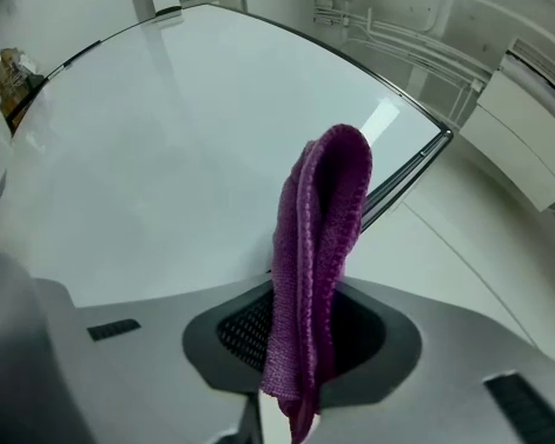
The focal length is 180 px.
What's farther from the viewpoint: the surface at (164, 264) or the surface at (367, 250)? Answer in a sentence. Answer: Out of the surface at (164, 264) and the surface at (367, 250), the one further from the camera is the surface at (367, 250).
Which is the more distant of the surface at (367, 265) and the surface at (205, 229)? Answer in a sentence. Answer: Measured from the camera, the farther of the surface at (367, 265) and the surface at (205, 229) is the surface at (367, 265).
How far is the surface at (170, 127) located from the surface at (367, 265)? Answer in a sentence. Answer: Going straight from the surface at (170, 127) to the surface at (367, 265) covers 89.0cm.
